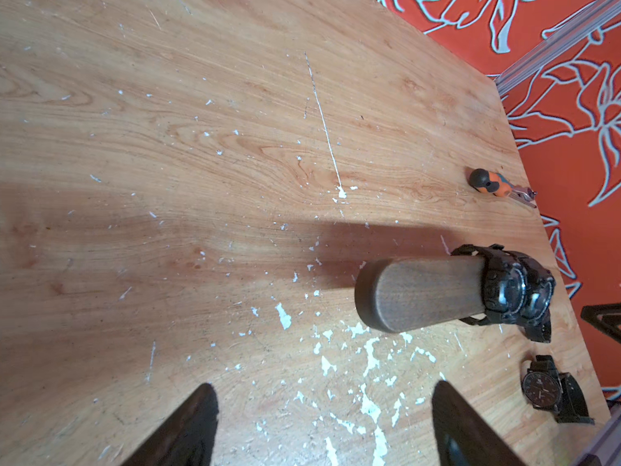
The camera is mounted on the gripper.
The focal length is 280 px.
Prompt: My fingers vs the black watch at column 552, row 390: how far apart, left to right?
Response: Right 29.6 cm.

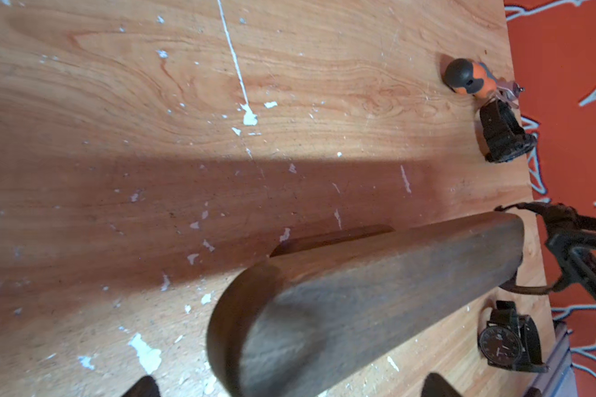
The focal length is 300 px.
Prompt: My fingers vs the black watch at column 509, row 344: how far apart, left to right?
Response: Right 24.7 cm.

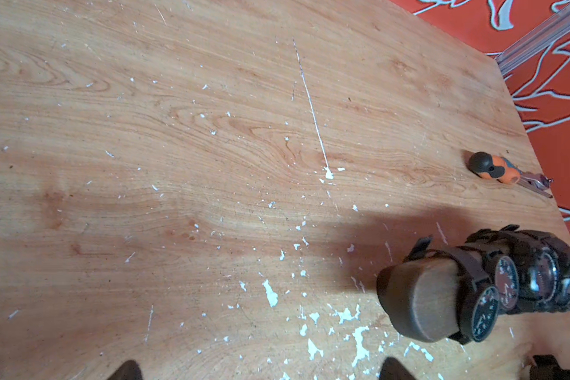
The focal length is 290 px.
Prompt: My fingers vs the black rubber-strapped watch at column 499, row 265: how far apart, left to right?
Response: Right 18.8 cm.

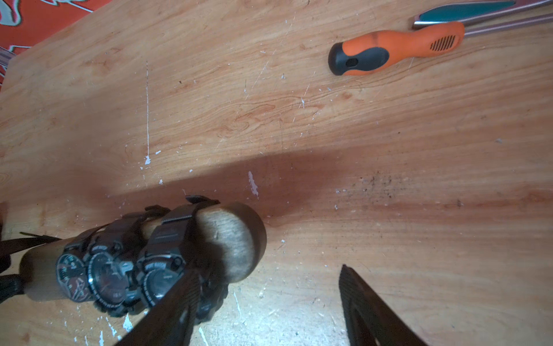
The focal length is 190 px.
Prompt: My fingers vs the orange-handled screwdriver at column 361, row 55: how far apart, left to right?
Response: Right 10.8 cm.

